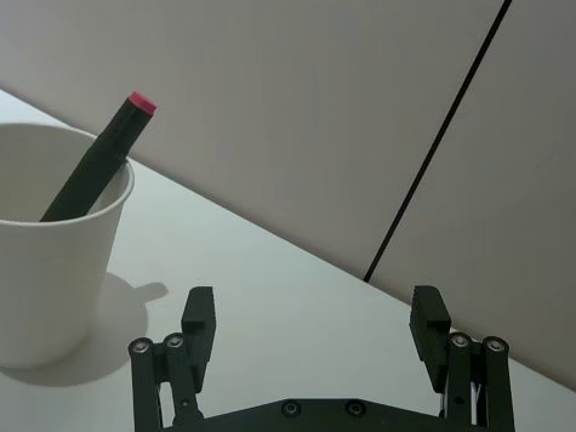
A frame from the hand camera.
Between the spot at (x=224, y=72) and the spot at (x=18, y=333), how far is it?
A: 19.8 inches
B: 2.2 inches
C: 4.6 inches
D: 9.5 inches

D

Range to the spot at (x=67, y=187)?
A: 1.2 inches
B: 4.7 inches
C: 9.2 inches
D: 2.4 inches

C

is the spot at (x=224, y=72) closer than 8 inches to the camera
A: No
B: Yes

A

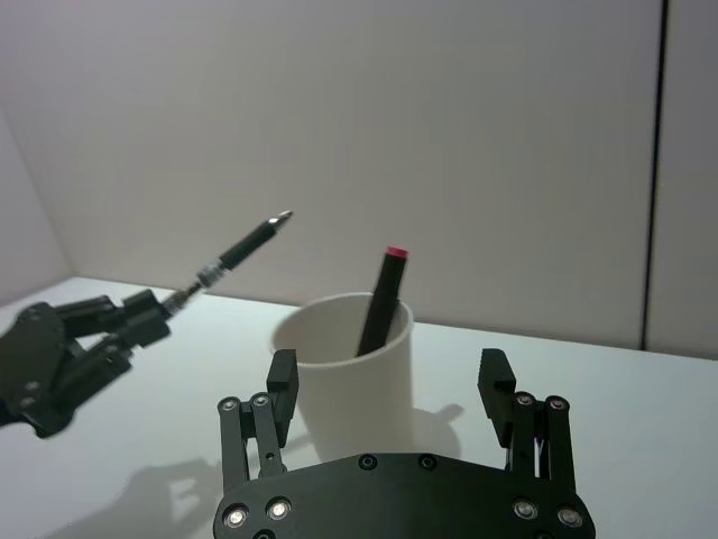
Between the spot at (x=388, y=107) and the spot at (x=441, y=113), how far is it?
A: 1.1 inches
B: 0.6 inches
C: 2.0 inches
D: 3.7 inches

C

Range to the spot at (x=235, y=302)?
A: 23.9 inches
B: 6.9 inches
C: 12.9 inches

A

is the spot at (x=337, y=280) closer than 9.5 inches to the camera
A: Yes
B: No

B

